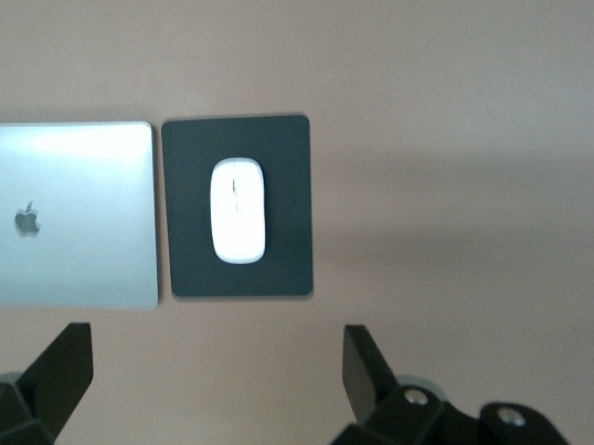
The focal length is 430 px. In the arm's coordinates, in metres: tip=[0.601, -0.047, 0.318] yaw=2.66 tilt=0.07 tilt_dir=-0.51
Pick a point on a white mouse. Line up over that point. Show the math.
White mouse: at (236, 197)
Going straight down, the gripper lands at: (253, 218)
Offset right in the picture ~ -0.017 m
Offset up in the picture ~ 0.024 m
Picture right, in the arm's axes = (cos(yaw), sin(yaw)) = (cos(2.66), sin(2.66)) = (-0.886, 0.463)
Picture up, in the arm's axes = (-sin(yaw), cos(yaw)) = (-0.463, -0.886)
Move = offset right * picture right + offset up * picture up = -0.017 * (-0.886, 0.463) + 0.024 * (-0.463, -0.886) = (0.004, -0.029) m
New position = tip + move = (0.601, -0.047) + (0.004, -0.029) = (0.605, -0.076) m
Length of the move = sqrt(0.004**2 + (-0.029)**2) = 0.029 m
Already lined up (within 0.02 m)? 0.029 >= 0.02, so no
